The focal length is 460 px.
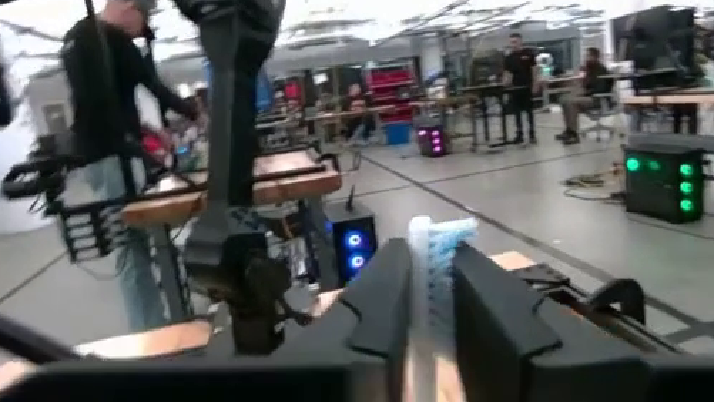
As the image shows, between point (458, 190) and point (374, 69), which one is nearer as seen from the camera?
point (458, 190)

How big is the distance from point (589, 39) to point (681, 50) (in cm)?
190.1

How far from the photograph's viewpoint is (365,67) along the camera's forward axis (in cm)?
547.0

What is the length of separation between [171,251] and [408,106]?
14.189 ft

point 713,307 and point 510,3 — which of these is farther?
point 510,3

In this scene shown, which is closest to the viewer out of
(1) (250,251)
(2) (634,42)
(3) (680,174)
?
(1) (250,251)

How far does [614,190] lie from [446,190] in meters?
1.551

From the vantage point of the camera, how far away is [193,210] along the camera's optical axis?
5.589ft

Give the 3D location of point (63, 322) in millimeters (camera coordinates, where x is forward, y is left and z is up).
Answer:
(2927, 1765, -732)

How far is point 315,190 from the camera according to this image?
1827 mm

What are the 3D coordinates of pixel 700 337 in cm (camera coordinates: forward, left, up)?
(183.7, -142.7, -56.7)

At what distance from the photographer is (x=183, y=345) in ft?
1.925

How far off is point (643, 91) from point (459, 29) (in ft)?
8.684

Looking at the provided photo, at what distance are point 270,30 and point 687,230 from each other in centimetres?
331.8

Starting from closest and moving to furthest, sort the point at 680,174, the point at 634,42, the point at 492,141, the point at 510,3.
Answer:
the point at 680,174 < the point at 634,42 < the point at 510,3 < the point at 492,141

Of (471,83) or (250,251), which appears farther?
(471,83)

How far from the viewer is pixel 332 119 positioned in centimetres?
554.6

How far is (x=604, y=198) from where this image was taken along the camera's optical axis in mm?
3720

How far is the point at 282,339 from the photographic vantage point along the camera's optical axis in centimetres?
51.7

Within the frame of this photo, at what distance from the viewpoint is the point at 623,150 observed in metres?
3.262

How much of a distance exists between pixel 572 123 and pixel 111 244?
5.055m

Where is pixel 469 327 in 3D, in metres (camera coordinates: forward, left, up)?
(0.085, -0.021, -0.023)

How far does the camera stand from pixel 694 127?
3.144m
